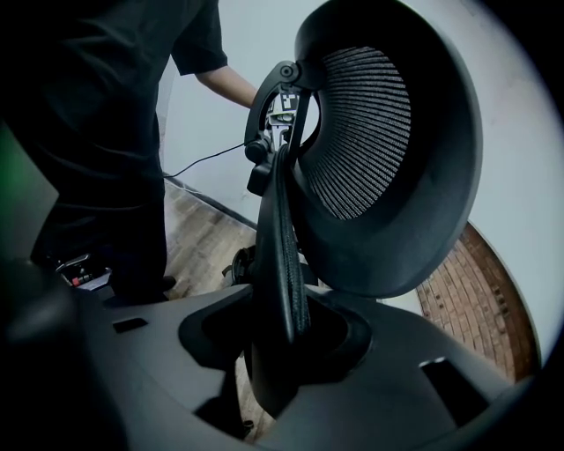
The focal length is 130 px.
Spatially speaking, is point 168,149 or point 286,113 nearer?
point 286,113

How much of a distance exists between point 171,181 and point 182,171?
29.7cm

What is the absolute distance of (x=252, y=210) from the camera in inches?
53.33

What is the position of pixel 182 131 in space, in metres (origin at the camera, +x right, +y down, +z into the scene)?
(-0.998, -0.922, 1.053)

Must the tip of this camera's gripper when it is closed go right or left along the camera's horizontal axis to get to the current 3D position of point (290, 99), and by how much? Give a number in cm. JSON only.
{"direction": "right", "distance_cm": 3.4}

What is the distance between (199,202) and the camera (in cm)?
138.5

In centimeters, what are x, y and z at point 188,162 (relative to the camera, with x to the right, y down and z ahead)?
(-100.0, -63.9, 123.5)

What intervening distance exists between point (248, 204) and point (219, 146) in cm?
62.2

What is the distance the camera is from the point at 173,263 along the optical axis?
0.831m

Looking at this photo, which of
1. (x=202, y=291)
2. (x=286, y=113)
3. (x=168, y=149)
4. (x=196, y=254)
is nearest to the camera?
(x=286, y=113)

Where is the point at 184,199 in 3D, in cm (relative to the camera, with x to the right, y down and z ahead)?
(-106.2, -24.0, 131.1)

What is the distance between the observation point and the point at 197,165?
4.011 ft

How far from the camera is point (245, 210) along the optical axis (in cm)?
137.5

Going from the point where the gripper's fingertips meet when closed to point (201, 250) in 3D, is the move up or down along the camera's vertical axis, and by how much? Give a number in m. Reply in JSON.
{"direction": "down", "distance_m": 0.197}

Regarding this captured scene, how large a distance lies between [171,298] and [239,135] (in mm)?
1326

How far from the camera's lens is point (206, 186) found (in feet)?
4.380

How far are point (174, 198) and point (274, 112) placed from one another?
59.64 inches

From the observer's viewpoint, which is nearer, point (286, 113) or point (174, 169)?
point (286, 113)

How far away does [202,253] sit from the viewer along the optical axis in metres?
1.010

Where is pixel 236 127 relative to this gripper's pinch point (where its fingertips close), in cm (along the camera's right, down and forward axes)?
(-35.1, -83.3, 85.1)

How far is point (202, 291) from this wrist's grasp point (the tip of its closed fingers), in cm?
99.0

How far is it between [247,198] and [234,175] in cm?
25.1

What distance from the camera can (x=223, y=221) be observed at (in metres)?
1.350

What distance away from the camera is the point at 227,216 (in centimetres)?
142.3

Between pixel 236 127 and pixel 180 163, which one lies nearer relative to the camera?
pixel 236 127

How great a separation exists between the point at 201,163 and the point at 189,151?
0.206 meters

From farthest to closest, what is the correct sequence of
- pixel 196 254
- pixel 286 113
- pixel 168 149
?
1. pixel 168 149
2. pixel 196 254
3. pixel 286 113
